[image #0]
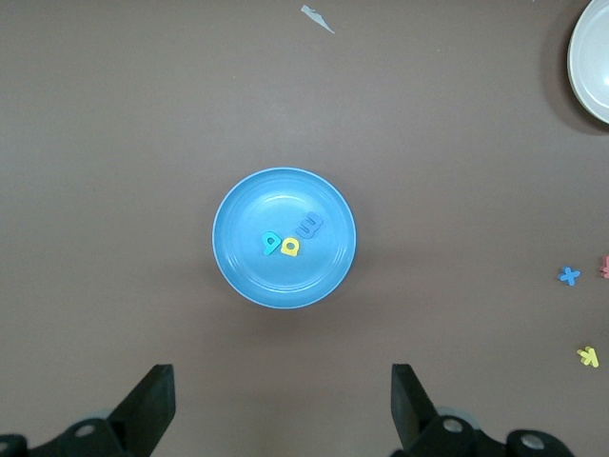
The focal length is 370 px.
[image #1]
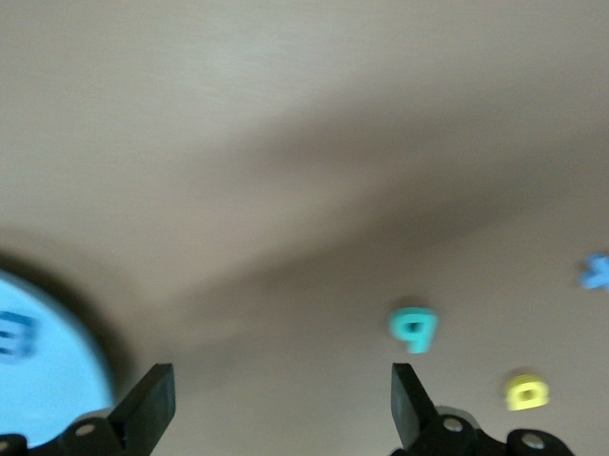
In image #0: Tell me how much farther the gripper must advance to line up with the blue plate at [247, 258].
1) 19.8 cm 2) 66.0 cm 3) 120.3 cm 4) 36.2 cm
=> 4
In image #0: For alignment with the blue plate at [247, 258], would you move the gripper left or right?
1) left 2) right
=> 1
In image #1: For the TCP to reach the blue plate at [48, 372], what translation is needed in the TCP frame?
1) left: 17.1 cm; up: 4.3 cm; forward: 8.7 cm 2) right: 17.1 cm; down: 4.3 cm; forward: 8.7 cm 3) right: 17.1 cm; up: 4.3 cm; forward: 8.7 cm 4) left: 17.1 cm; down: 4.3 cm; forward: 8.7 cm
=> 4
